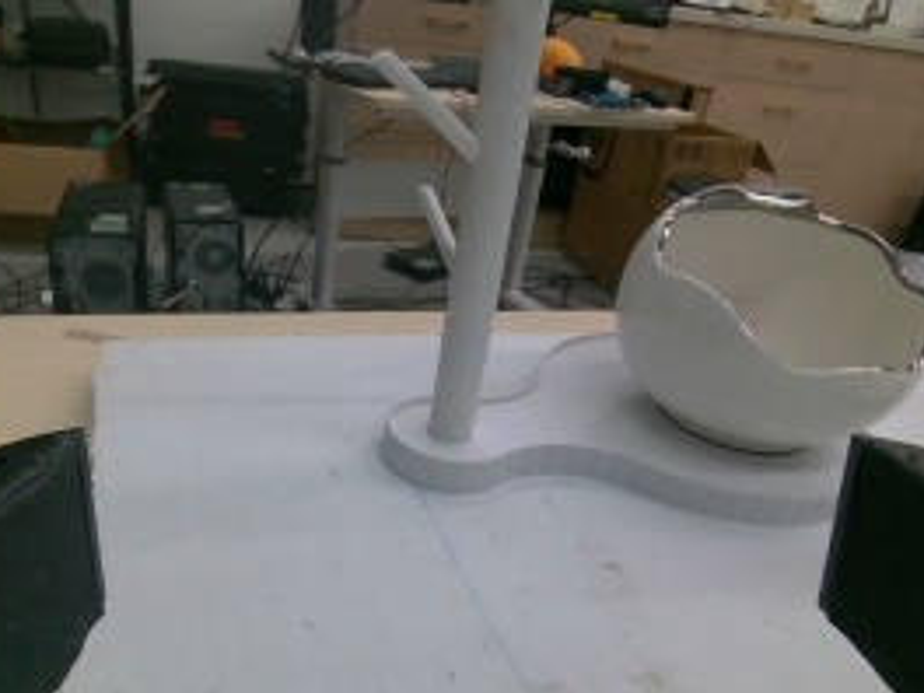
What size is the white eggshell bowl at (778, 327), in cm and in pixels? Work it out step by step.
Real size ≈ 12.6 cm
Edge pixels: (634, 251), (901, 398)
Apparent size = √((901 - 634)² + (398 - 251)²) = 305 px
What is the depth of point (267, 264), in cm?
229.8
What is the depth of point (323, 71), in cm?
145.8
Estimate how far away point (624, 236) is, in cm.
242.0
